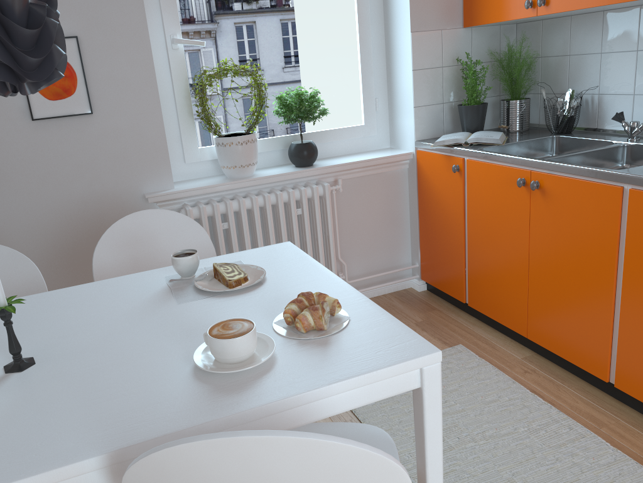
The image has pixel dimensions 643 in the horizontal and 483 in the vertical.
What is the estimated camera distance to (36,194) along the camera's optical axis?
2441mm

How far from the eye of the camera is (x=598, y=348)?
2081 mm

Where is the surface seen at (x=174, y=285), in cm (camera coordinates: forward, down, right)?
(149, 14, -35)

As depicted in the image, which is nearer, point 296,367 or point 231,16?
point 296,367

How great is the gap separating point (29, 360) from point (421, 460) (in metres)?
0.83

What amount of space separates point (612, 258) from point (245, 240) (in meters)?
1.56

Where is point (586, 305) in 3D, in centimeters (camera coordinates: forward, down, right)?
(210, 26, 106)

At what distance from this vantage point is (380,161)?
117 inches

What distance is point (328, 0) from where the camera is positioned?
2.89 metres

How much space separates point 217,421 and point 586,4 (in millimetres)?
2179

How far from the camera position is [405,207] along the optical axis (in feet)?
10.4

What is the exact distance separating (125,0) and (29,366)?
70.8 inches

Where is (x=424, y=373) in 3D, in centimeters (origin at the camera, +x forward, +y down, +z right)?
(104, 26, 22)

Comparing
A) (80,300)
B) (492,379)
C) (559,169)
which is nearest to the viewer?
(80,300)

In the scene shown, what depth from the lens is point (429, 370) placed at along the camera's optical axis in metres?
1.04

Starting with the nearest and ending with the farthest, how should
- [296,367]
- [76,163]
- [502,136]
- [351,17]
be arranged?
[296,367]
[76,163]
[502,136]
[351,17]

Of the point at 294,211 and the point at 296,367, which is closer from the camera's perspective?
the point at 296,367

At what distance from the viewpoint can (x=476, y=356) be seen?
96.8 inches

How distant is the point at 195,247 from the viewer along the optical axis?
2029mm

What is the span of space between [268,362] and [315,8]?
2300 mm

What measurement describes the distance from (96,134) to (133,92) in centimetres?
25

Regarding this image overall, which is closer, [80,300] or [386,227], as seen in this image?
[80,300]

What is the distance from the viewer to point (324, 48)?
294cm
